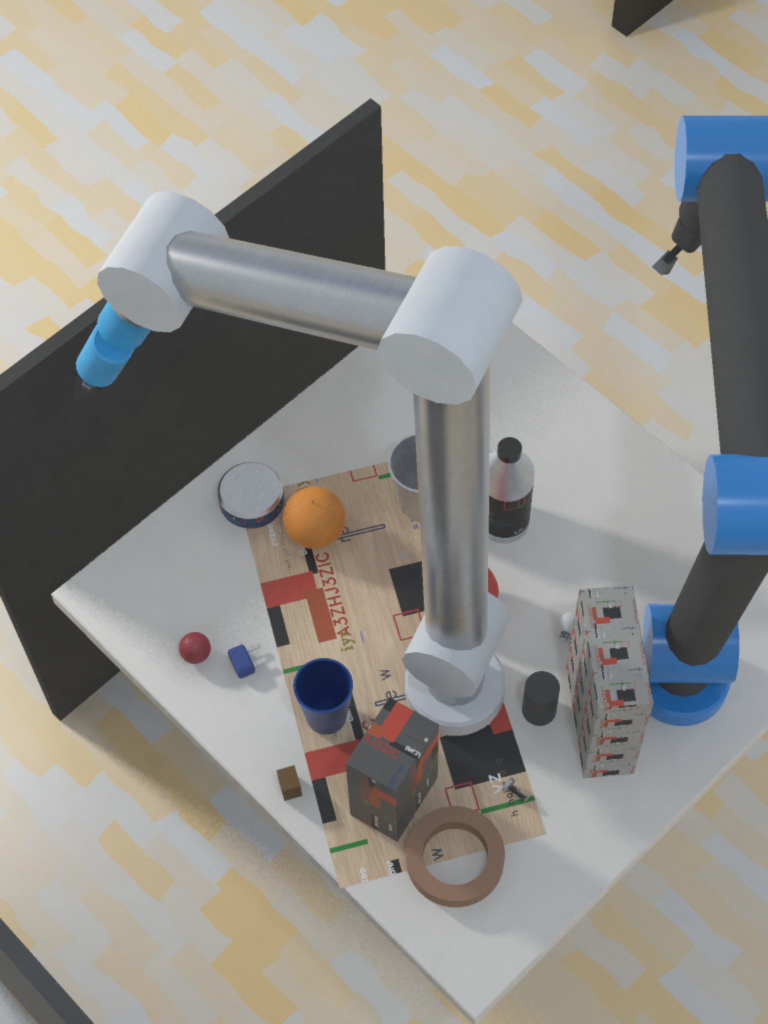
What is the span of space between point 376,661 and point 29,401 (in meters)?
0.539

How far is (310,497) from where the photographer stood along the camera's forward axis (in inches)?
89.90

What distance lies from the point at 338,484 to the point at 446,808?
476 millimetres

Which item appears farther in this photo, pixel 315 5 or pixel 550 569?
pixel 315 5

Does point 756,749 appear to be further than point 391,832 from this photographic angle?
Yes

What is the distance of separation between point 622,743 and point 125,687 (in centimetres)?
110.0

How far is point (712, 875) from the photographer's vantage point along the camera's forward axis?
2764mm

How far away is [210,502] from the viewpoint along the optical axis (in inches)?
93.18

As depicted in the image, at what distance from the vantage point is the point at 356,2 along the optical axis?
144.75 inches

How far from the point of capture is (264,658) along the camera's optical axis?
88.22 inches

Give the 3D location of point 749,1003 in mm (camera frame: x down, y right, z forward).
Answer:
(723, 538, 2668)

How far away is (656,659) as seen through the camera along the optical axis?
2092 mm

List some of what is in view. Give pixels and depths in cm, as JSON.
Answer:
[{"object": "cylinder", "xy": [540, 698], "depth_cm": 214.8}, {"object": "plug", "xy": [244, 660], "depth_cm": 223.0}]

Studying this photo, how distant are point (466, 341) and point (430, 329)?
0.032 m

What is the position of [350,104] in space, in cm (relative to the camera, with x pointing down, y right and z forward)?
(-79.6, -6.5, 354.2)

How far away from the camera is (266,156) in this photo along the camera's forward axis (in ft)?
11.421

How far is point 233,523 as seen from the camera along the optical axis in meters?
2.342

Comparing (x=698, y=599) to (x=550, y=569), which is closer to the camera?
(x=698, y=599)
